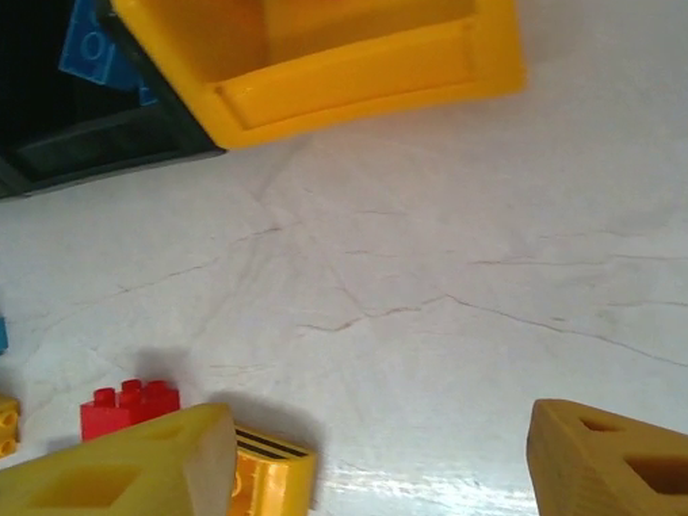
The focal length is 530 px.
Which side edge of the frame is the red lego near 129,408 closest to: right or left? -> left
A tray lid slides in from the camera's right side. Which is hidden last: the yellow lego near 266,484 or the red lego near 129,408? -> the red lego
